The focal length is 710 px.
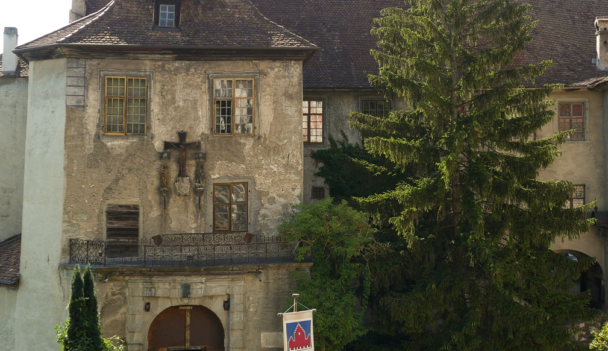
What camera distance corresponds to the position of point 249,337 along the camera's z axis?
19601mm

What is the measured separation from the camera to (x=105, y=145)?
20.2 m

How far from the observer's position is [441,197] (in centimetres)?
1988

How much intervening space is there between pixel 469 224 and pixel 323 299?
460 centimetres

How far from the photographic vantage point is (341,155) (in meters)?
23.0

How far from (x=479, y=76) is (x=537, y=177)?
5.44m

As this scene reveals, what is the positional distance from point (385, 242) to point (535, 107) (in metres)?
5.94

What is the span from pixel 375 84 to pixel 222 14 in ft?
16.3

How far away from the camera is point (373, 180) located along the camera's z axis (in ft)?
73.5

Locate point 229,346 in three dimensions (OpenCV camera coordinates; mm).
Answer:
(-1982, 4566, 19605)

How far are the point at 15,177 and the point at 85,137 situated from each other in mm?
5863

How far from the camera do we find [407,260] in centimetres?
2057

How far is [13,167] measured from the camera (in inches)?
970

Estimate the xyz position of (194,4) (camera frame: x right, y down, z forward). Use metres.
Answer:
(-3.21, -5.04, 21.07)

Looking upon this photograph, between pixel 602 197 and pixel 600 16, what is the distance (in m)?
7.44

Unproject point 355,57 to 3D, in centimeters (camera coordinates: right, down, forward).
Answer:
(180, -413, 2477)

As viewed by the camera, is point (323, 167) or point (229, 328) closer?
point (229, 328)

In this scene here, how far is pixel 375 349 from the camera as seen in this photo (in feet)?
66.5

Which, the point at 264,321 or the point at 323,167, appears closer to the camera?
the point at 264,321

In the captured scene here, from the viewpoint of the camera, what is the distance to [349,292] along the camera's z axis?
19495mm
